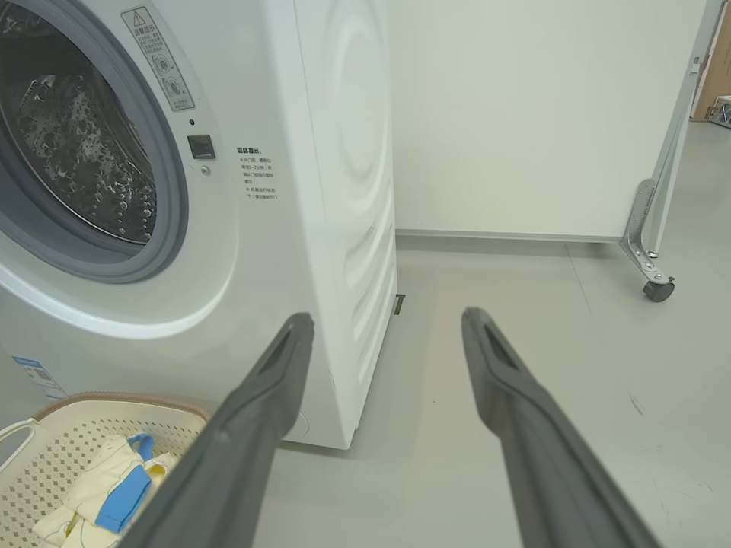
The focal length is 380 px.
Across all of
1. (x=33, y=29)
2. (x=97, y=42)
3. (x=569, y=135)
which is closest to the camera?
(x=97, y=42)

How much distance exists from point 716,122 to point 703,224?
1.81 metres

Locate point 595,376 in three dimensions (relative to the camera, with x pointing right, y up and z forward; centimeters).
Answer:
(42.2, -18.8, 67.1)

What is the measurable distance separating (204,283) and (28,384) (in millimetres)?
631

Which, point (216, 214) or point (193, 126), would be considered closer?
point (193, 126)

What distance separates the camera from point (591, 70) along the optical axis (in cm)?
77.9

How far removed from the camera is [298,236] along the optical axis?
0.36m

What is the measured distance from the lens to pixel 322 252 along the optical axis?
402mm

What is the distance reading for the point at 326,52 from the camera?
0.36 meters

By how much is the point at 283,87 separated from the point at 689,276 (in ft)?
3.52

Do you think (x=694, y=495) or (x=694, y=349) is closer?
(x=694, y=495)

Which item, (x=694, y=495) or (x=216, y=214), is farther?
(x=694, y=495)

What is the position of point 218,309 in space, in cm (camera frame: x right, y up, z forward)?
(-17.0, -4.1, 44.8)

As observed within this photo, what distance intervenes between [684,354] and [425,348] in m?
0.50

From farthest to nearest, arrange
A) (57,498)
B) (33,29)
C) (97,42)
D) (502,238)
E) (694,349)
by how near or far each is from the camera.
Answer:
(502,238) > (694,349) > (57,498) > (33,29) > (97,42)

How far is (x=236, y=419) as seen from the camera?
0.249 ft

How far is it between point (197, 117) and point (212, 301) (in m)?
0.21

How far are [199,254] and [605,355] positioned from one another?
73.0 centimetres

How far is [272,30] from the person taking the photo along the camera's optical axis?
27.5cm

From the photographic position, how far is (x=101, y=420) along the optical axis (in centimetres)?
56.7

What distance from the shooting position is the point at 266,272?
39.8 cm

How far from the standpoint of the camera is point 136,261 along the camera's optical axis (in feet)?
1.51

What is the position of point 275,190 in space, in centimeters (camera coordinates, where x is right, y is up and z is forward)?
(-8.0, 7.4, 34.2)
